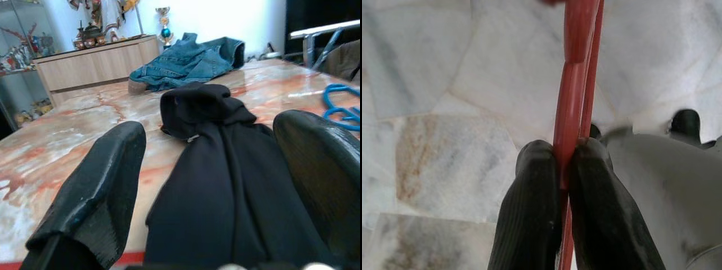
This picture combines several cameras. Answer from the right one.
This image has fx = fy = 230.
Which one is deeper in the image, point (x=686, y=61) or point (x=416, y=259)? Point (x=416, y=259).
For this image, is the camera closer to the pale marble floor at (x=430, y=67) or not, when compared with point (x=568, y=67)? Answer yes or no. No.
Point (x=459, y=260) or point (x=611, y=177): which one is nearer the camera? Point (x=611, y=177).
At what distance from the camera does point (x=425, y=27) appear? Roughly is fine. Say it as you would aloud. Six hundred forty-five millimetres.
Estimate how far point (x=568, y=67) lies from point (x=686, y=61) in the physical scene. Roughly is fine. Say it as you would aloud. Six hundred fifty-two millimetres.
For this image, determine the depth of point (x=385, y=137). Roughly is fine. Say it as you would aloud. Six hundred ninety-two millimetres.
